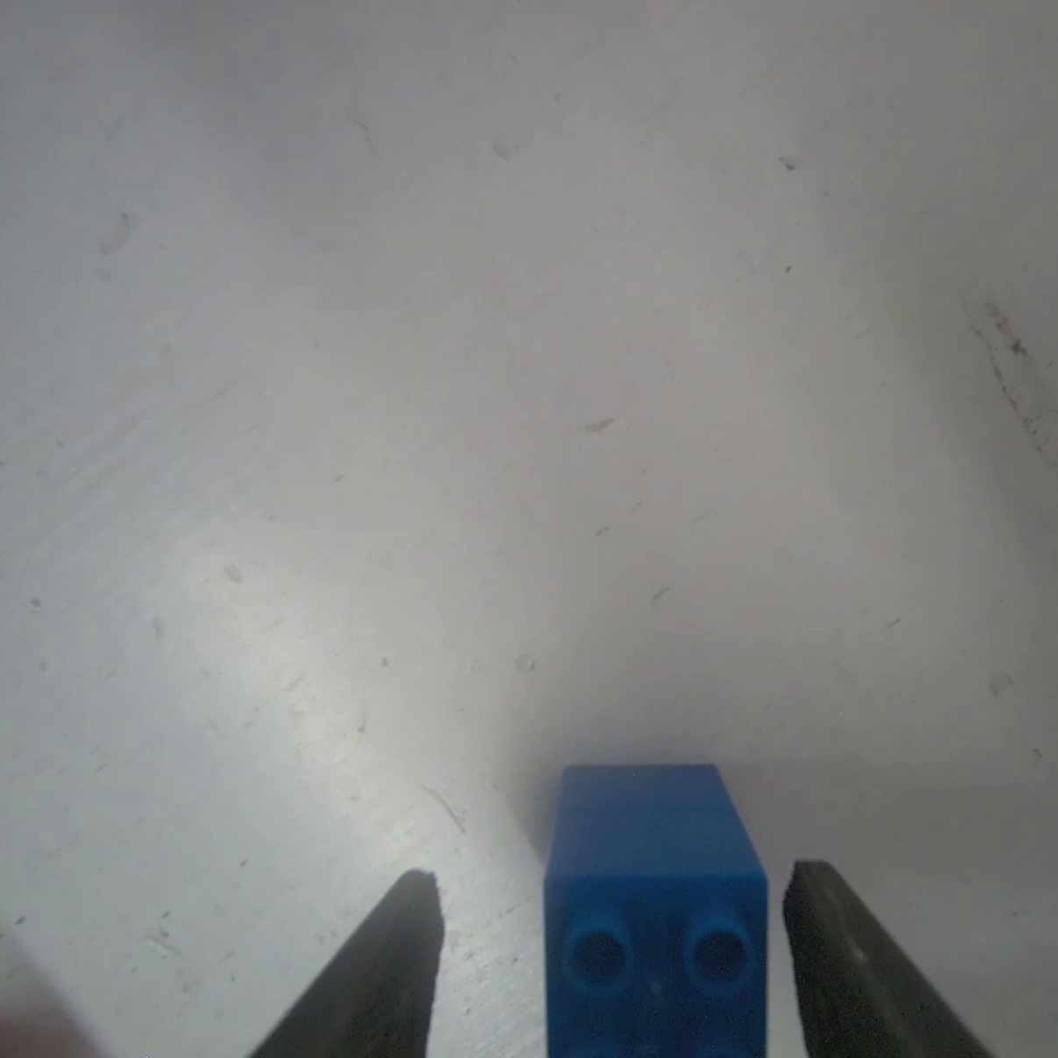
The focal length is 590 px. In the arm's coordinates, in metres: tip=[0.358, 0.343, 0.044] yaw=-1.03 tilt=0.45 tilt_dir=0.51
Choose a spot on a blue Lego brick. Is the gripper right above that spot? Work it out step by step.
Blue Lego brick: pixel (654, 917)
Spot straight below the gripper: (581, 884)
Gap right in the image ≈ 0.009 m
Gap up in the image ≈ 0.002 m
Image right, in the arm's axes = (cos(yaw), sin(yaw)) = (cos(-1.03), sin(-1.03)) = (0.515, -0.857)
Image up, in the arm's axes = (-sin(yaw), cos(yaw)) = (0.857, 0.515)
Move = gap right · image right + gap up · image up = 0.009 · (0.515, -0.857) + 0.002 · (0.857, 0.515) = (0.006, -0.007) m
New position = tip + move = (0.358, 0.343) + (0.006, -0.007) = (0.364, 0.336) m
Distance to move = √(0.006² + (-0.007)²) = 0.009 m
Lined up (within 0.02 m)? 0.009 < 0.02, so yes
